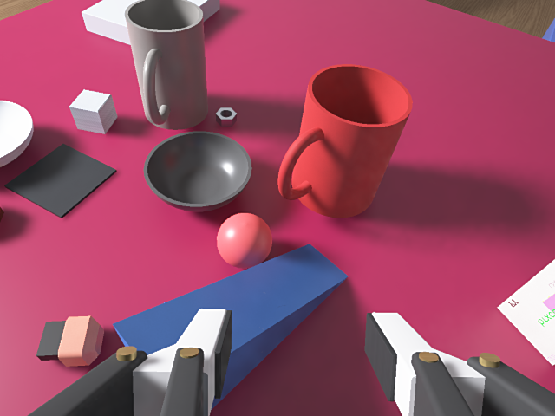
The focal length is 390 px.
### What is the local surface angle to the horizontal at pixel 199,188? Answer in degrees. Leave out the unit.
0

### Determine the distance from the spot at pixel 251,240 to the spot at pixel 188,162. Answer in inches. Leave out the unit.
5.1

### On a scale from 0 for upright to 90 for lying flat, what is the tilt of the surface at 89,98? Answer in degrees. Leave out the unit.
90

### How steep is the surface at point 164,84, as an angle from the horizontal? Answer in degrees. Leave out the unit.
90

